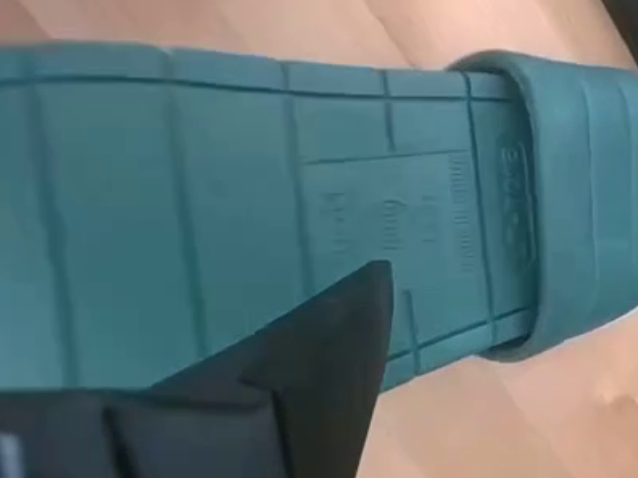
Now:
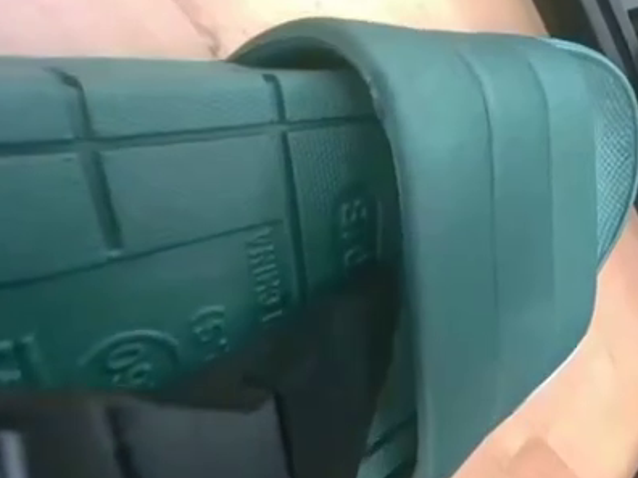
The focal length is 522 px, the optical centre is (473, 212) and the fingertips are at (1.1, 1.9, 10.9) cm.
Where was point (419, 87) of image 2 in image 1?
[548, 88]
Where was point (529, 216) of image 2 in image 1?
[614, 176]
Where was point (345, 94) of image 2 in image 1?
[503, 87]
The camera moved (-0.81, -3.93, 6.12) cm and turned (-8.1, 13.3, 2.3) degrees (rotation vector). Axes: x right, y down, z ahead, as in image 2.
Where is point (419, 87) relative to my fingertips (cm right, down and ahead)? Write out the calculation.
Same point in image 1: (548, 88)
Lens distortion: small
With the camera's turn undone = (548, 88) rotated by (8.1, -13.3, -2.3) degrees = (420, 7)
Shift in y = 7 - 87 = -80 px
Pixels from centre = 7 - 212 = -205 px
Depth = (focal length * move down - pixels from centre * move ahead) / shift = (522 * (-3.93) - (-205) * 6.12) / (-80) = (-2051.46 - (-1254.6)) / (-80) = -796.86 / (-80) = 10.0 cm
Right of the camera = (x - centre x) * depth / focal length = (419 - 473) * 10.0 / 522 = -1.0 cm
Down from the camera = (y - centre y) * depth / focal length = (87 - 212) * 10.0 / 522 = -2.4 cm
Offset = (right, down, depth) - fingertips = (-1.0, -2.4, 10.0) - (1.1, 1.9, 10.9) = (-2.1, -4.3, -0.9) cm
Between the fingers? no
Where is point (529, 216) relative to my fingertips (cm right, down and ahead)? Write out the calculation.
Same point in image 1: (614, 176)
Lens distortion: small
With the camera's turn undone = (614, 176) rotated by (8.1, -13.3, -2.3) degrees = (488, 100)
Shift in y = 100 - 216 = -116 px
Pixels from centre = 100 - 212 = -112 px
Depth = (focal length * move down - pixels from centre * move ahead) / shift = (522 * (-3.93) - (-112) * 6.12) / (-116) = (-2051.46 - (-685.44)) / (-116) = -1366.02 / (-116) = 11.8 cm
Right of the camera = (x - centre x) * depth / focal length = (529 - 473) * 11.8 / 522 = 1.3 cm
Down from the camera = (y - centre y) * depth / focal length = (216 - 212) * 11.8 / 522 = 0.1 cm
Offset = (right, down, depth) - fingertips = (1.3, 0.1, 11.8) - (1.1, 1.9, 10.9) = (0.2, -1.8, 0.9) cm
Between the fingers? maybe
